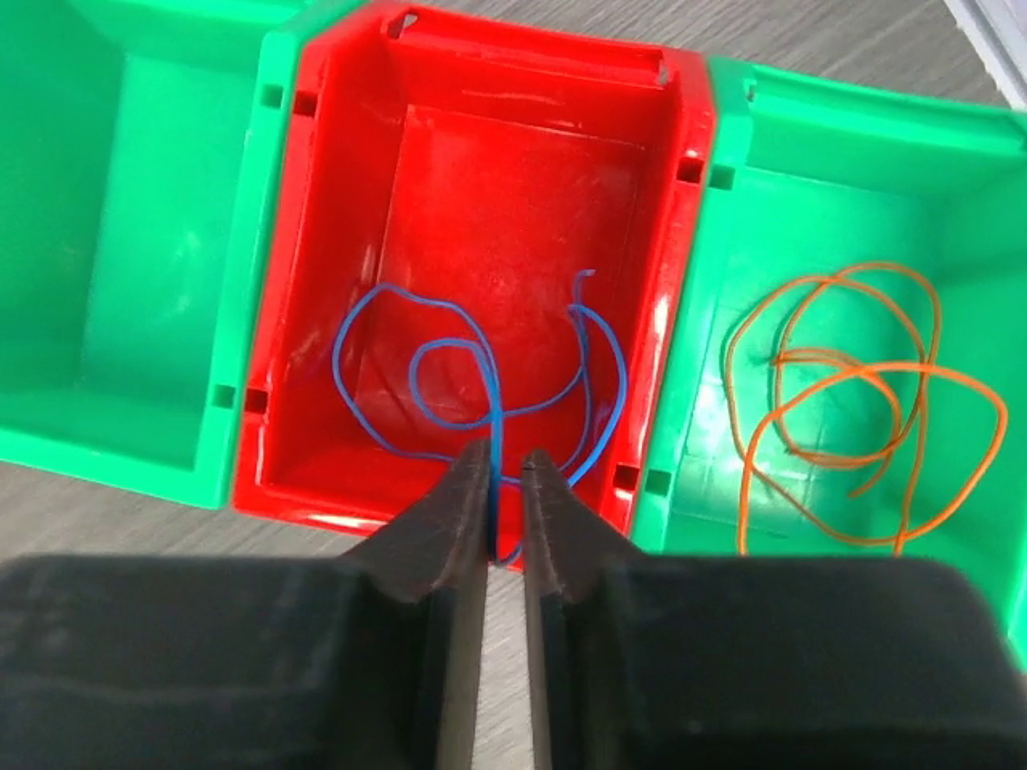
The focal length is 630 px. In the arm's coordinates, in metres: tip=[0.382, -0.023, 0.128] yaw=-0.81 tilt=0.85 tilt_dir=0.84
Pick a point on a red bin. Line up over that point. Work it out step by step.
Red bin: at (475, 161)
Going straight down, the gripper lands at: (504, 460)
Error right in the picture ~ -0.023 m
Error up in the picture ~ 0.105 m
Picture right, in the arm's axes = (cos(yaw), sin(yaw)) = (cos(-0.81), sin(-0.81)) = (0.689, -0.724)
Picture up, in the arm's axes = (-sin(yaw), cos(yaw)) = (0.724, 0.689)
Move = error right * picture right + error up * picture up = -0.023 * (0.689, -0.724) + 0.105 * (0.724, 0.689) = (0.060, 0.089) m
Goal = tip + move = (0.382, -0.023) + (0.060, 0.089) = (0.442, 0.066) m
Length of the move = sqrt(0.060**2 + 0.089**2) = 0.107 m
Lined up before the move (within 0.02 m)? 0.107 >= 0.02, so no
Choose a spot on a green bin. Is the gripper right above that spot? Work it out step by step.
Green bin: at (832, 175)
Going straight down, the gripper lands at: (504, 460)
Error right in the picture ~ 0.115 m
Error up in the picture ~ 0.098 m
Picture right, in the arm's axes = (cos(yaw), sin(yaw)) = (cos(-0.81), sin(-0.81)) = (0.689, -0.724)
Picture up, in the arm's axes = (-sin(yaw), cos(yaw)) = (0.724, 0.689)
Move = error right * picture right + error up * picture up = 0.115 * (0.689, -0.724) + 0.098 * (0.724, 0.689) = (0.150, -0.016) m
Goal = tip + move = (0.382, -0.023) + (0.150, -0.016) = (0.532, -0.039) m
Length of the move = sqrt(0.150**2 + (-0.016)**2) = 0.151 m
Lined up (within 0.02 m)? 0.151 >= 0.02, so no
